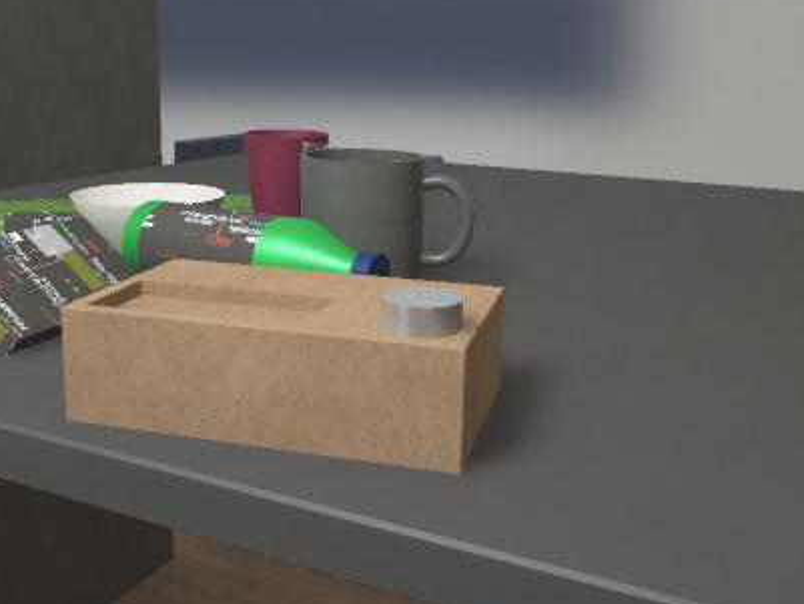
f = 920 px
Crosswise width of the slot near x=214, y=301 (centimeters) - 4.9 centimetres
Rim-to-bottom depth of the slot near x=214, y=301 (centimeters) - 0.8 centimetres
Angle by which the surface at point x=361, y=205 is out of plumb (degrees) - 0°
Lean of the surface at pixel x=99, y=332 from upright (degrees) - 0°
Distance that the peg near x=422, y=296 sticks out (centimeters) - 1.4 centimetres
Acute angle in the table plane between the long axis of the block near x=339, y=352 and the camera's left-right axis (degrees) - 15°
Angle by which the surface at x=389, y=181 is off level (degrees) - 90°
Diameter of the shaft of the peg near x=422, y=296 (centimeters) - 3.5 centimetres
